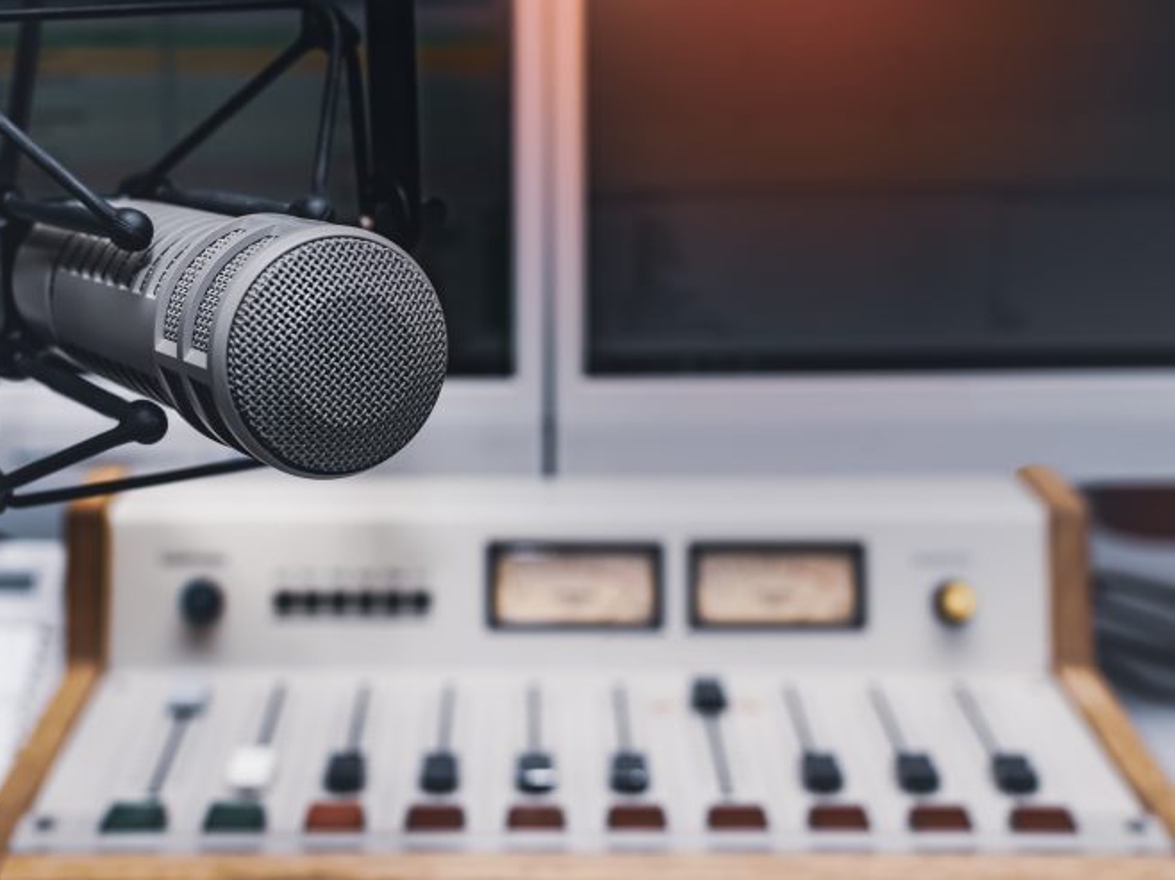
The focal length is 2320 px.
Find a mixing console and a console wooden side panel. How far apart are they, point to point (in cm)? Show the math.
Mixing console: at (581, 768), depth ≈ 83.9 cm
Console wooden side panel: at (1083, 645), depth ≈ 90.3 cm
Gap across the image ≈ 20.1 cm
Depth gap = 90.3 − 83.9 = 6.4 cm
Distance = √(gap across the image² + depth gap²) = √(20.1² + 6.4²) = 21.1 cm
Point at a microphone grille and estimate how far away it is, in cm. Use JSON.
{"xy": [336, 354], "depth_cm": 58.6}
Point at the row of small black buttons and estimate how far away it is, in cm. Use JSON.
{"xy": [352, 602], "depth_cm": 91.1}
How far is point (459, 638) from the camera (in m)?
0.908
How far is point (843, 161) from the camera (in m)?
1.022
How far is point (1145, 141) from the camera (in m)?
1.025
